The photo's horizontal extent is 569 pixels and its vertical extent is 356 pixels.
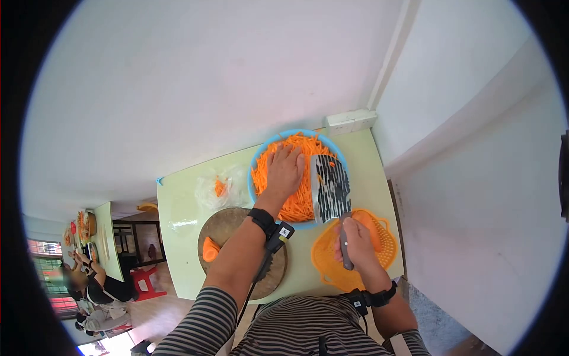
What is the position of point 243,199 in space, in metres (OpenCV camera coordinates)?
(-0.179, 0.079, 0.593)

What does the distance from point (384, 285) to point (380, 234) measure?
230mm

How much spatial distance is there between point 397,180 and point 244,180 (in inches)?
35.39

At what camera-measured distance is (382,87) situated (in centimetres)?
40.6

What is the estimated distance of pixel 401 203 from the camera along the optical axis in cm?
100.2

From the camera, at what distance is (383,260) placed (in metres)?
0.474

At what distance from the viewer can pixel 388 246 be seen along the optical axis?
48.0cm

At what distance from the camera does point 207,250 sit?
54.8 centimetres

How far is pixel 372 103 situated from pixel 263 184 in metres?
0.400

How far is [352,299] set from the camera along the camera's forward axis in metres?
0.314

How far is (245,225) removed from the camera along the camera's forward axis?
13.77 inches

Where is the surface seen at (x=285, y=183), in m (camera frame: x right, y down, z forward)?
(-0.026, 0.017, 0.408)

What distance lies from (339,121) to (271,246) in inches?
16.17

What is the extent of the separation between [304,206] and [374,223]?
217 millimetres

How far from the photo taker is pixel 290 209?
478mm

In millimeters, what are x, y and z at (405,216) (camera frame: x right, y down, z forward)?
(656, 245, 950)

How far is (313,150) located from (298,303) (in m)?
0.400

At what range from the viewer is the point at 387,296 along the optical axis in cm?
28.0
